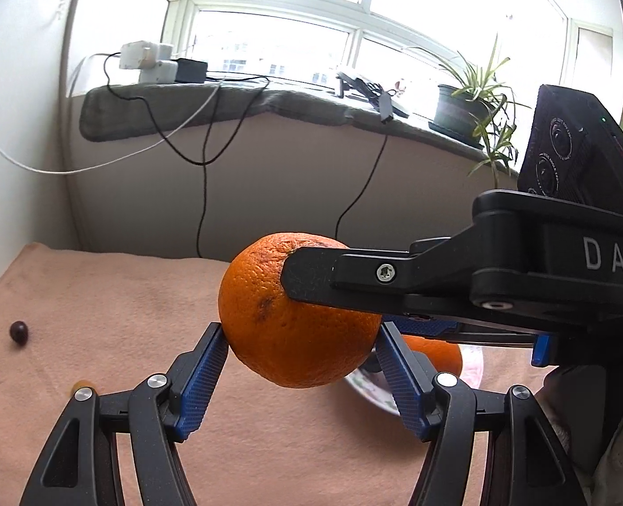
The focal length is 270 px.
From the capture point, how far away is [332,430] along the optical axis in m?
0.18

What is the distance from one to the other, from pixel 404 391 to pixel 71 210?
0.56 metres

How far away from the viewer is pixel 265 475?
0.466 feet

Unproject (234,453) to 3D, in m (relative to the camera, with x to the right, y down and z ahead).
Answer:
(-0.054, 0.143, 0.151)

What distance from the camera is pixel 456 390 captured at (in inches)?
2.66

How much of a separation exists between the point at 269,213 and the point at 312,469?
367 mm

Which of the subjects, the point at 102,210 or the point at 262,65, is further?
the point at 262,65

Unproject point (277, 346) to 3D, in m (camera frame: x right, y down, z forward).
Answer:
(-0.012, 0.034, 0.093)

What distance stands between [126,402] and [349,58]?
1.27m

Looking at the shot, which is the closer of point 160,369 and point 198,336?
point 160,369

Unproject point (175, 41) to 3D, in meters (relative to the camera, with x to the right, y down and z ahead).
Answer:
(-0.512, -0.815, 0.712)

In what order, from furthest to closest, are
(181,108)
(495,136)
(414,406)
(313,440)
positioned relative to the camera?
1. (495,136)
2. (181,108)
3. (313,440)
4. (414,406)

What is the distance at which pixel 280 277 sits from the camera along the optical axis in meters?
0.10

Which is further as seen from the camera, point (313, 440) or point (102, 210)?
point (102, 210)

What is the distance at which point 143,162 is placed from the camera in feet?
1.12

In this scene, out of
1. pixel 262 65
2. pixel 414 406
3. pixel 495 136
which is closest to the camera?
pixel 414 406

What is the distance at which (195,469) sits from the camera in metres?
0.13

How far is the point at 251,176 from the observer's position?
396 millimetres

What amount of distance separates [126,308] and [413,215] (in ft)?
1.63

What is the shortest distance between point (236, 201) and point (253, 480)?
37.3 centimetres

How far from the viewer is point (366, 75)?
101.5cm

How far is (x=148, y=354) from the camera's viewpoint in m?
0.19

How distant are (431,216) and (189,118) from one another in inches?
18.70
